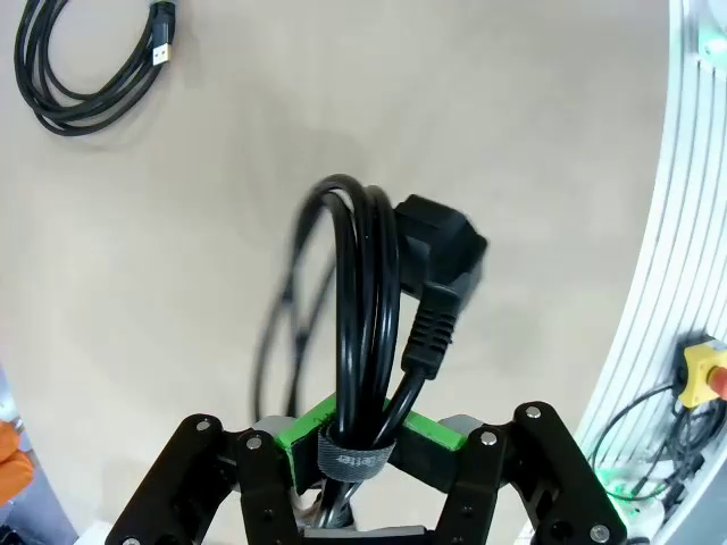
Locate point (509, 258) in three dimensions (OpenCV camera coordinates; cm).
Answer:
(10.0, -1.5, 26.7)

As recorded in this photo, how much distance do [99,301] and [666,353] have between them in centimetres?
66.7

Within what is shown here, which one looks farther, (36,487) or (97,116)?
(36,487)

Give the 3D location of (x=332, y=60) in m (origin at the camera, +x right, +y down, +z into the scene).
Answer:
(-0.018, -0.135, 0.227)

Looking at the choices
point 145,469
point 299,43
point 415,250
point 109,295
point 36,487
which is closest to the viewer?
point 415,250

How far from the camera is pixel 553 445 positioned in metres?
0.095

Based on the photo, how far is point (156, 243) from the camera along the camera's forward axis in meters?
0.271

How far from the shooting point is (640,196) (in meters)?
0.247

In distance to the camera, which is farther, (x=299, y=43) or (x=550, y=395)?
(x=550, y=395)

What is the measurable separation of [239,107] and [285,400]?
21.9cm

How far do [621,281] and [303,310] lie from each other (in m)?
0.240

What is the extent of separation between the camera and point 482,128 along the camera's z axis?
9.40 inches

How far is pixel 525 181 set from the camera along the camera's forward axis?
24.9cm

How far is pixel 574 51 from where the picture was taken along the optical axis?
216mm

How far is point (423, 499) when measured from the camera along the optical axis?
13.80 inches

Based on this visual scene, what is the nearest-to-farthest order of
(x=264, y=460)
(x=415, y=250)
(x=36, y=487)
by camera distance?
1. (x=264, y=460)
2. (x=415, y=250)
3. (x=36, y=487)

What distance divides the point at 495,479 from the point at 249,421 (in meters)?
0.279

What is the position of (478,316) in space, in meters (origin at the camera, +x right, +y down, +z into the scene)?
(0.083, 0.025, 0.283)

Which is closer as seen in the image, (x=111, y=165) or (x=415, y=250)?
(x=415, y=250)

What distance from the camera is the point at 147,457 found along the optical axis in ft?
1.145

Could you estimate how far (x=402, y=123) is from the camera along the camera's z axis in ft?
0.786

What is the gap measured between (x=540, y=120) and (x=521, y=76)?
31mm

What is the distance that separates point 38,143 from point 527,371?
1.423ft
